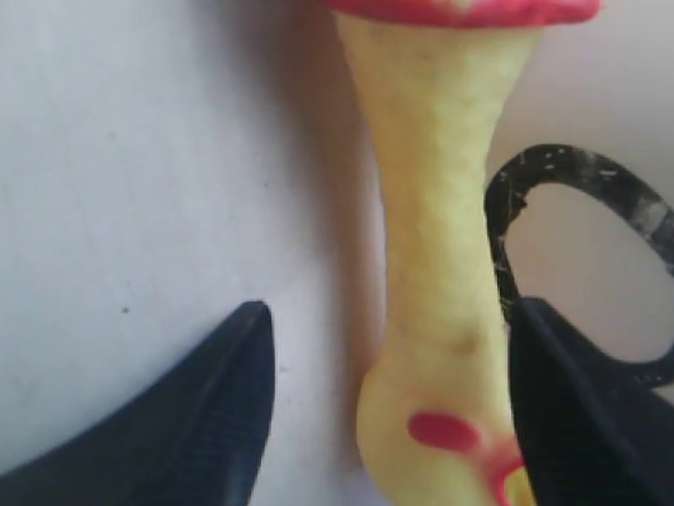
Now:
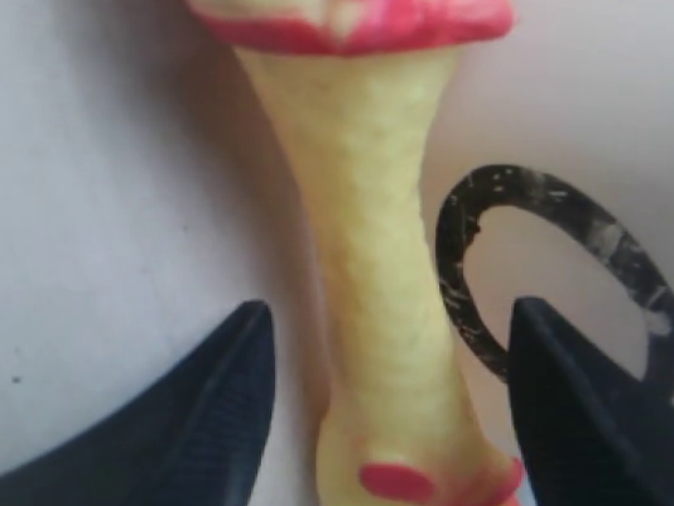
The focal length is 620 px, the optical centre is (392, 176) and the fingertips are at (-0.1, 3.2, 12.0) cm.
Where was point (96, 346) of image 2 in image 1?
[189, 286]
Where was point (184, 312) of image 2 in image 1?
[261, 262]
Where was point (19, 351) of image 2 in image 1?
[130, 284]
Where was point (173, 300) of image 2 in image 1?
[252, 251]
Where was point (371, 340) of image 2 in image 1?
[431, 296]
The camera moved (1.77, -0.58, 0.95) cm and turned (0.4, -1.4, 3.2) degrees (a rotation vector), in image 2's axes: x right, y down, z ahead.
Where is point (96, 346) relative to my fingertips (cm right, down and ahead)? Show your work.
In image 1: (189, 286)
Lens distortion: small
Without the rotation = (189, 286) rotated by (-0.4, 1.4, -3.2) degrees = (212, 300)
Disparity in x = 212 - 96 = 116 px
Pixels from centre = 212 - 392 = -180 px
Depth = (focal length * move right - pixels from centre * move ahead) / disparity = (620 * 1.77 - (-180) * 0.95) / 116 = (1097.4 - (-171)) / 116 = 1268.4 / 116 = 10.9 cm
Right of the camera = (x - centre x) * depth / focal length = (96 - 392) * 10.9 / 620 = -5.2 cm
Down from the camera = (y - centre y) * depth / focal length = (346 - 176) * 10.9 / 620 = 3.0 cm
Offset = (right, down, depth) - fingertips = (-5.2, 3.0, 10.9) - (-0.1, 3.2, 12.0) = (-5.1, -0.2, -1.1) cm
If I closed now, would that point be between the fingertips? no
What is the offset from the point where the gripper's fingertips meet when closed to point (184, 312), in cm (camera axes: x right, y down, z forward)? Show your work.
In image 1: (261, 262)
Lens distortion: small
Without the rotation = (261, 262) rotated by (-0.4, 1.4, -3.2) degrees = (282, 273)
Disparity in x = 282 - 184 = 98 px
Pixels from centre = 282 - 392 = -110 px
Depth = (focal length * move right - pixels from centre * move ahead) / disparity = (620 * 1.77 - (-110) * 0.95) / 98 = (1097.4 - (-104.5)) / 98 = 1201.9 / 98 = 12.3 cm
Right of the camera = (x - centre x) * depth / focal length = (184 - 392) * 12.3 / 620 = -4.1 cm
Down from the camera = (y - centre y) * depth / focal length = (312 - 176) * 12.3 / 620 = 2.7 cm
Offset = (right, down, depth) - fingertips = (-4.1, 2.7, 12.3) - (-0.1, 3.2, 12.0) = (-4.0, -0.5, 0.3) cm
If I closed now, would that point be between the fingertips? maybe
